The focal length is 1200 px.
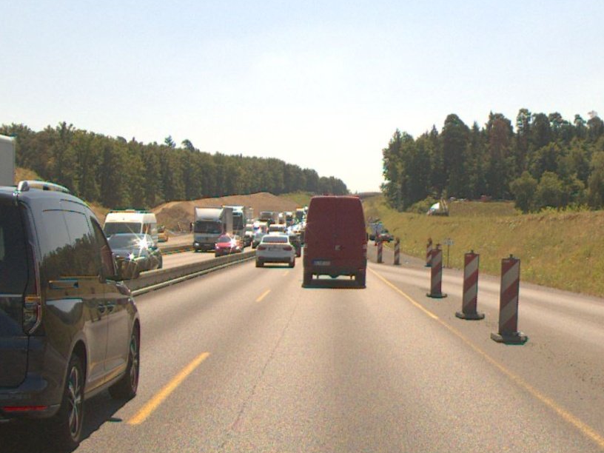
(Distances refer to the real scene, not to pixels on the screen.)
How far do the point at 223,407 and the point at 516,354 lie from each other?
19.2 feet

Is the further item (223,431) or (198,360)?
(198,360)

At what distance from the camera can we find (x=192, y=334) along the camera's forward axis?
17.9m

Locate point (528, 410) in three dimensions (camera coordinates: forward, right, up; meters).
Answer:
(10.52, 2.01, -1.55)

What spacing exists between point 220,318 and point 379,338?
4397 millimetres

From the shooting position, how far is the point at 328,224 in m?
35.6

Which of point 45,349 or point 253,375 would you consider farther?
point 253,375

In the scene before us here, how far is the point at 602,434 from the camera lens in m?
9.15

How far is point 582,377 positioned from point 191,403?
184 inches

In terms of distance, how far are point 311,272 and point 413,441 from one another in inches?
1100

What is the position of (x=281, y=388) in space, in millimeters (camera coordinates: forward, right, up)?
(11908, -202, -1539)

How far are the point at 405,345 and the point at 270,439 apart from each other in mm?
7938

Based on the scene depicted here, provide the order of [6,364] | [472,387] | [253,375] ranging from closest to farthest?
[6,364] → [472,387] → [253,375]

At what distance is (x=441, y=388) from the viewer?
12003mm

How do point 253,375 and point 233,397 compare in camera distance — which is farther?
point 253,375

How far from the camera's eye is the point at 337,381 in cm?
1251

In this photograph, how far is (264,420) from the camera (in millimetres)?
9966

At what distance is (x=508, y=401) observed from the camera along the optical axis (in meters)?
11.0

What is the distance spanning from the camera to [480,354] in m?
15.4

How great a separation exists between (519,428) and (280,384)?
3308 millimetres

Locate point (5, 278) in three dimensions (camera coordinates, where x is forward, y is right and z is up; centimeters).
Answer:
(697, -171, -29)

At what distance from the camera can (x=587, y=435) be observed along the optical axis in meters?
9.20

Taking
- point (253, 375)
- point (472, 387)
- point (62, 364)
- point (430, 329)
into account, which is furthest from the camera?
point (430, 329)
